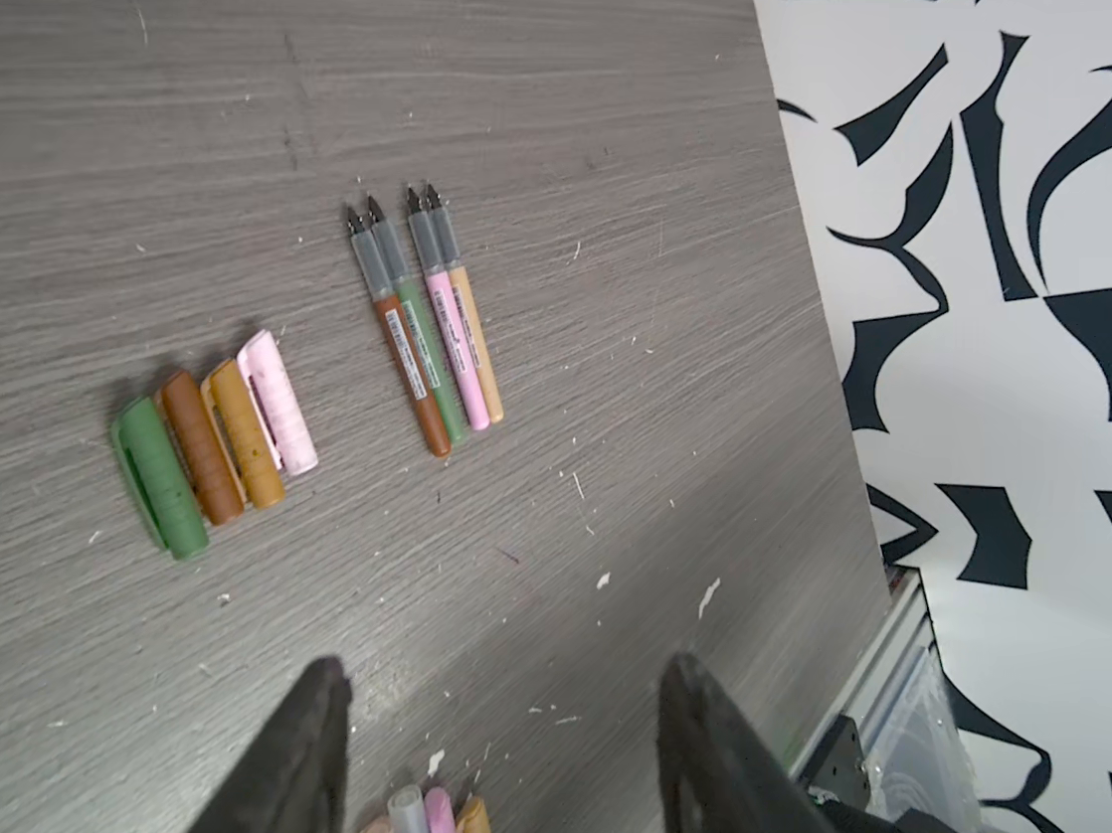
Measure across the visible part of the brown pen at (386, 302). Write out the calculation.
Actual size ≈ 12.2 cm
Endpoints: (353, 209), (441, 456)
Size in pixels = √((441 - 353)² + (456 - 209)²) = 262 px
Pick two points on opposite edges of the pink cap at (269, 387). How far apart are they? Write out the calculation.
Actual size ≈ 5.6 cm
Endpoints: (251, 339), (301, 472)
Size in pixels = √((301 - 251)² + (472 - 339)²) = 142 px
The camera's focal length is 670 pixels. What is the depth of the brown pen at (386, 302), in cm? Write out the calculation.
Depth = focal length · actual size / size in pixels = 670 · 12.2 / 262 = 31.2 cm
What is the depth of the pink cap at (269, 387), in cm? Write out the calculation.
Depth = focal length · actual size / size in pixels = 670 · 5.6 / 142 = 26.4 cm
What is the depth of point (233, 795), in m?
0.07
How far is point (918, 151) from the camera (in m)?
0.62
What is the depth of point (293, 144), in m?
0.31
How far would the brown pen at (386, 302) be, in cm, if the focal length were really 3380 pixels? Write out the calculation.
Depth = focal length · actual size / size in pixels = 3380 · 12.2 / 262 = 157.4 cm
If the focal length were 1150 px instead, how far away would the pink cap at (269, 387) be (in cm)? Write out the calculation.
Depth = focal length · actual size / size in pixels = 1150 · 5.6 / 142 = 45.4 cm
